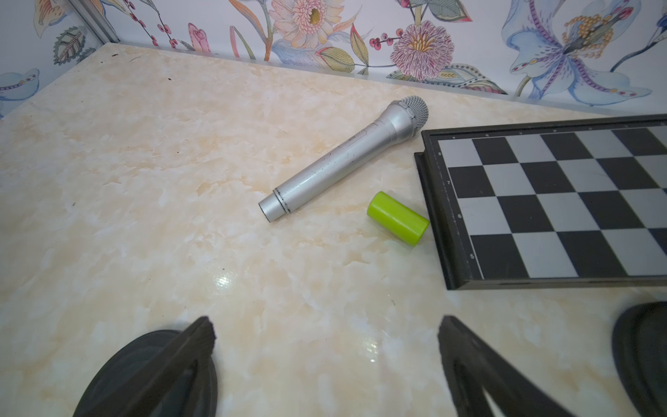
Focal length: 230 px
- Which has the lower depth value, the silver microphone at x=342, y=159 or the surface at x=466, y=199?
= surface at x=466, y=199
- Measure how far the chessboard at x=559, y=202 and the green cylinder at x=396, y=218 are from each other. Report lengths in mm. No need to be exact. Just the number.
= 155
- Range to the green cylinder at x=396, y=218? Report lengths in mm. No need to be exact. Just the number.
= 242
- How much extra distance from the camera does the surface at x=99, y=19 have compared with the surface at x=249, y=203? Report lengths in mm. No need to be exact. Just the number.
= 237
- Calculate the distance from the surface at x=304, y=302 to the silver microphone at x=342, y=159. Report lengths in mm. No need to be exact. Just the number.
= 153
